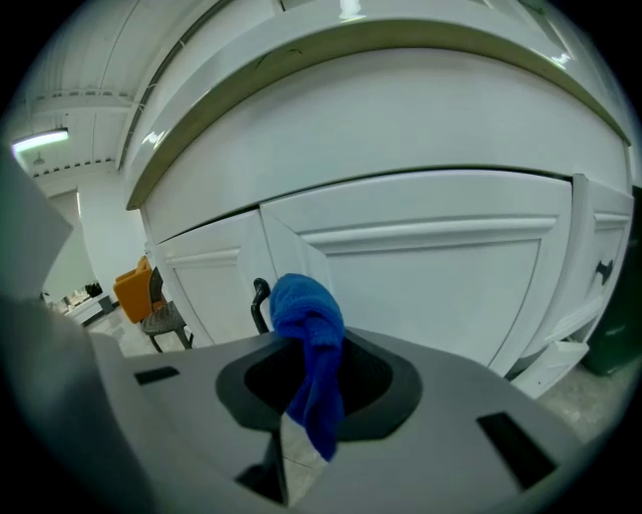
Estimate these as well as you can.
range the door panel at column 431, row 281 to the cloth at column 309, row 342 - 9.8 cm.
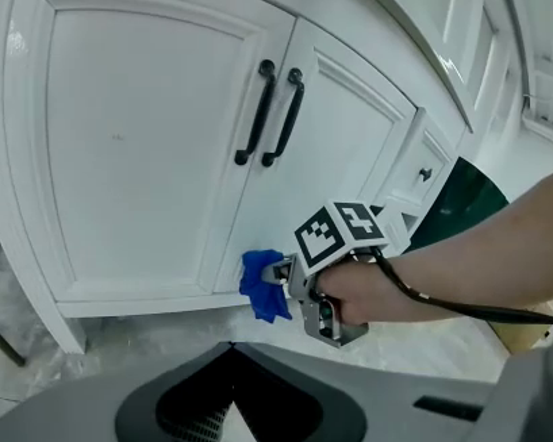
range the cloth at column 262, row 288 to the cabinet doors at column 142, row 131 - 29.5 cm.
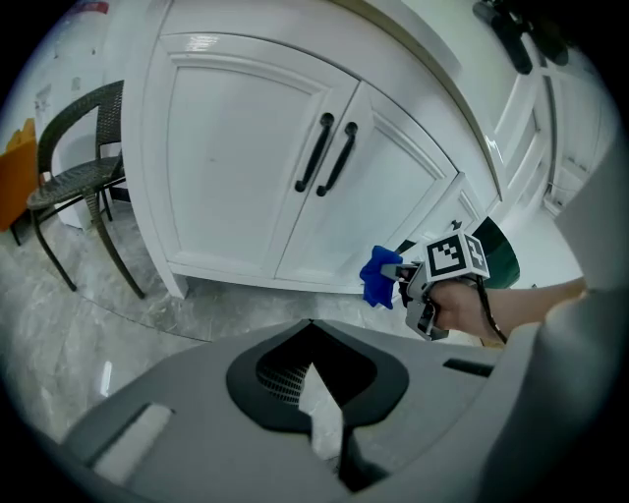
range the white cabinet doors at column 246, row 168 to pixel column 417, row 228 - 41.0 cm.
